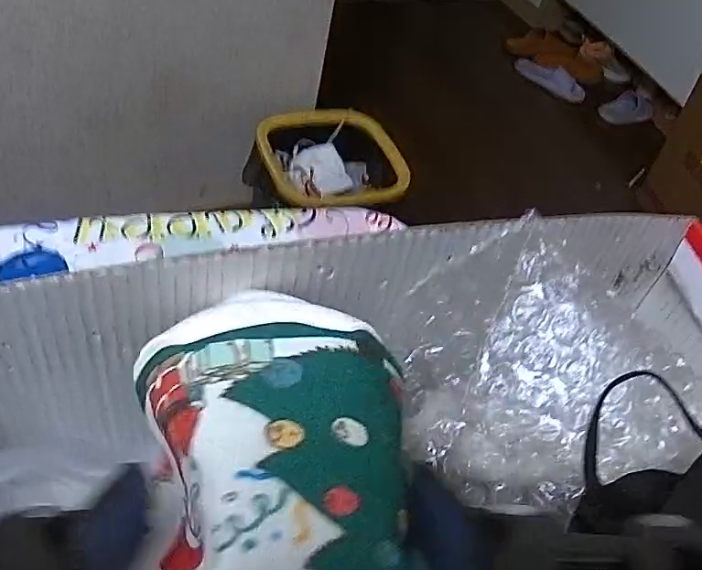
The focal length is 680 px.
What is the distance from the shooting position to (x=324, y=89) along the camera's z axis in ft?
5.852

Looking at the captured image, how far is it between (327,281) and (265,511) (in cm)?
9.4

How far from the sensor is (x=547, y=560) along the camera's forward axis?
0.280 ft

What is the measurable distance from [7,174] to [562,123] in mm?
1509

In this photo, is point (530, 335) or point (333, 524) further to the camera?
point (530, 335)

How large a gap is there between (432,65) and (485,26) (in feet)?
1.360

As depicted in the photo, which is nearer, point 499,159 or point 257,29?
point 257,29

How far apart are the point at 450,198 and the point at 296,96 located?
529 millimetres

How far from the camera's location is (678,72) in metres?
1.777

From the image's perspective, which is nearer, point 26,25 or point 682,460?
point 682,460

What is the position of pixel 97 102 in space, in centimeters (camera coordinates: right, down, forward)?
(-40.3, -29.9, 102.7)

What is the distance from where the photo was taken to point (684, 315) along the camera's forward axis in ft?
0.799

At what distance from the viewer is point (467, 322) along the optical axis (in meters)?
0.236

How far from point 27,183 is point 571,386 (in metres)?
1.104

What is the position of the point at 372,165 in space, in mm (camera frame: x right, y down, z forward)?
(38, -209, 1186)

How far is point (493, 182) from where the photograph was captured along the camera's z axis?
1660 millimetres

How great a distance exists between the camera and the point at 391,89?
184.0cm

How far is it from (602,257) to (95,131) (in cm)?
100.6

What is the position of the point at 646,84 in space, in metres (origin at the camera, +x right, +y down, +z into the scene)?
(0.982, -0.658, 2.044)

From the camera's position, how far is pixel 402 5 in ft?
7.295

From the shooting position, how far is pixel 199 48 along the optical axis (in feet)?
3.390

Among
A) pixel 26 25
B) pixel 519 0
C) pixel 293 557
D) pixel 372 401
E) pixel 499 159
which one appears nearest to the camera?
pixel 293 557

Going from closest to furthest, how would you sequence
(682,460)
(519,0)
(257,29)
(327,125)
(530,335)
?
(682,460)
(530,335)
(257,29)
(327,125)
(519,0)
